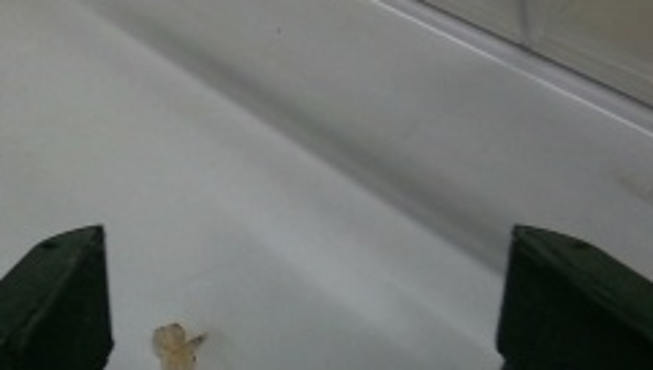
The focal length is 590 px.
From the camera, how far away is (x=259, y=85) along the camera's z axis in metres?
0.173

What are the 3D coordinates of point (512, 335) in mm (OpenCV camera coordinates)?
(29, 24, 94)

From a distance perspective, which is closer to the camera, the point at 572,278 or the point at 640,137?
the point at 572,278

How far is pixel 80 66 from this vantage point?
0.181m

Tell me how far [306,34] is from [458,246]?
0.082 metres

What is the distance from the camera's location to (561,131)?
15.9cm

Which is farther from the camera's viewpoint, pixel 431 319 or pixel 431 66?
pixel 431 66

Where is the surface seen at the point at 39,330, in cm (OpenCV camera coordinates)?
(-3.3, 1.7, 6.4)

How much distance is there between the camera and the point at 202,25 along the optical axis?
188 mm

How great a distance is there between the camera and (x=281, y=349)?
129 millimetres

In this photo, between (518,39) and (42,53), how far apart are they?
0.145 metres

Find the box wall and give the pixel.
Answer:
(629, 6)

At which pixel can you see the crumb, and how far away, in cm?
[178,349], 12.3 cm

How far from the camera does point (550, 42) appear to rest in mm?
173

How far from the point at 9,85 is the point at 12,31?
2.6 cm

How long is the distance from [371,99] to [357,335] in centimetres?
6.8

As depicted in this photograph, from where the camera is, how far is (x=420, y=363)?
12.7cm

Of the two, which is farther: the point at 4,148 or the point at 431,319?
the point at 4,148

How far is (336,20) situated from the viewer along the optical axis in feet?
0.611
